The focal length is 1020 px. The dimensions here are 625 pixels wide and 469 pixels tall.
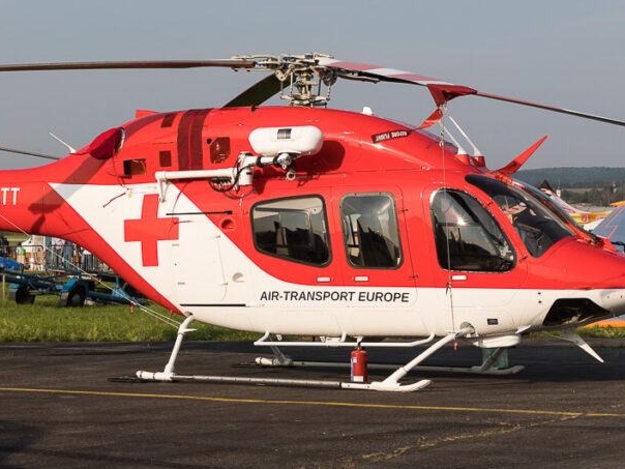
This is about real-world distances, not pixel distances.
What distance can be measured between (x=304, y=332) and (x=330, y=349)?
5.64 meters

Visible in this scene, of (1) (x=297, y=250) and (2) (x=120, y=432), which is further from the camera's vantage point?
(1) (x=297, y=250)

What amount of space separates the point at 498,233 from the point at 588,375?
10.9 feet

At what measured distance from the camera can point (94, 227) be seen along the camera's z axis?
603 inches

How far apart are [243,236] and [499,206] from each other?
3503 mm

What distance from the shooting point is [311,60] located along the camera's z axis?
13.6 metres

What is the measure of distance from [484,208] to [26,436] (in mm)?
6128

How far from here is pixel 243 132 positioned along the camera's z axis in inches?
550

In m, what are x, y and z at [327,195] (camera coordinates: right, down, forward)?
(0.20, -0.52, 13.46)

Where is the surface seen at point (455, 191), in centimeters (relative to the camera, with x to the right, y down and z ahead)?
(178, -54, 1286)

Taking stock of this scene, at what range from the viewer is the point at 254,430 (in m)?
10.3

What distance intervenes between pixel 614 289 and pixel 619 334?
10.4m

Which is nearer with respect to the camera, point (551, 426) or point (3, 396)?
point (551, 426)

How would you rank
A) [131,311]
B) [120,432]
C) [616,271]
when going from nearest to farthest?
1. [120,432]
2. [616,271]
3. [131,311]

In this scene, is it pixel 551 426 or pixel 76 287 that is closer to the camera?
pixel 551 426

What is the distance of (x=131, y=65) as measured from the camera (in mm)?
12766

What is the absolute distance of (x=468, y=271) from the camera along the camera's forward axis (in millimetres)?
12843

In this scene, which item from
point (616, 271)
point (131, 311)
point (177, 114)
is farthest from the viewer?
point (131, 311)

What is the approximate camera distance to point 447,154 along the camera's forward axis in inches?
526

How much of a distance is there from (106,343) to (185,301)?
6945 mm

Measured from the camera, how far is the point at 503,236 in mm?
12700

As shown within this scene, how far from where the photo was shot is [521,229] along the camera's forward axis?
1271cm

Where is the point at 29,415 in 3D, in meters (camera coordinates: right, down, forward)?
(-3.15, 2.02, 11.23)
